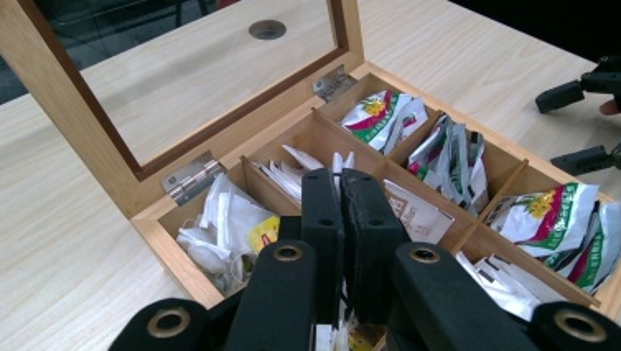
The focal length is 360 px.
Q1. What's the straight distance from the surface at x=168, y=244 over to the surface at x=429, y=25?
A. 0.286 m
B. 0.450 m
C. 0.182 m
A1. B

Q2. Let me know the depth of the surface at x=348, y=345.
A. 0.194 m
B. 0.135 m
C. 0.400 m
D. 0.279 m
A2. A

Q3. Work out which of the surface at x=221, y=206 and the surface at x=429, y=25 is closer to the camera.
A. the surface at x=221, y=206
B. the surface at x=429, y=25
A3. A

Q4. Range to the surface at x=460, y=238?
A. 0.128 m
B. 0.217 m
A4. B

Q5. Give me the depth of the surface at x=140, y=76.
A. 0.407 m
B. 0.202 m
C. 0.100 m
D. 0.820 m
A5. B

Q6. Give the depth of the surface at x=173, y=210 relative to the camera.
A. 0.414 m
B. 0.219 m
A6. B

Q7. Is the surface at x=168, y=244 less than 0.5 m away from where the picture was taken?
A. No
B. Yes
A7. B

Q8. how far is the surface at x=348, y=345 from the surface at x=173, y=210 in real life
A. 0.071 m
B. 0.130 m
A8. B

